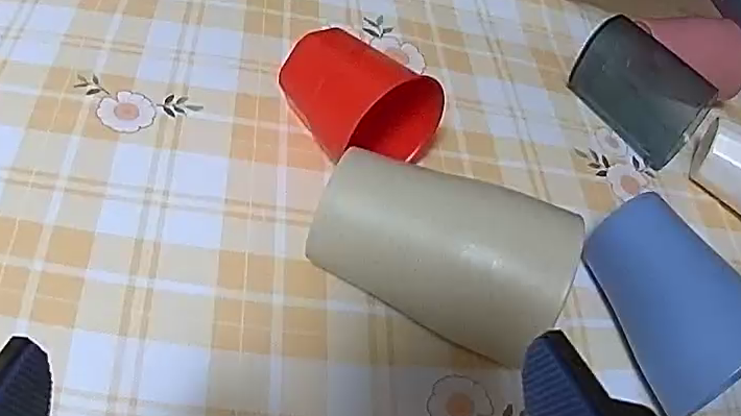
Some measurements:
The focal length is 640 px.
Query: A crop window is centered on the red cup located at (348, 92). To re-center it on the beige cup located at (475, 261), which way should it slide, right or left?
Result: Right
Query: To approach the beige cup located at (475, 261) from the side facing the red cup located at (348, 92), do I come in from the left or right, in the camera view?
Result: Left
Query: If this photo were rotated 180 degrees, which would then sit nearer the top edge, the red cup located at (348, 92) or the beige cup located at (475, 261)?
Result: The beige cup
